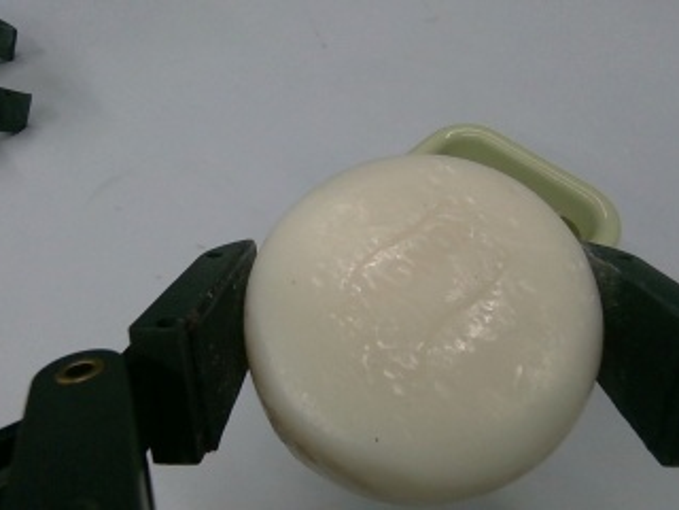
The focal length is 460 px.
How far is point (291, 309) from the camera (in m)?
0.08
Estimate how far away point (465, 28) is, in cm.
28.6
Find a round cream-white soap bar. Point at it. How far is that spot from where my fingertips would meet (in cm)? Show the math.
Where the fingertips would meet: at (411, 281), depth ≈ 11.2 cm
Round cream-white soap bar: at (423, 302), depth ≈ 7.4 cm
Ahead = object depth − fingertip depth = 7.4 − 11.2 = -3.8 cm
Right of the fingertips ≈ -0.1 cm
Down from the fingertips ≈ 0.1 cm
Straight-line distance = √(ahead² + right² + down²) = √((-3.8)² + (-0.1)² + 0.1²) = 3.8 cm
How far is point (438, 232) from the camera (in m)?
0.08
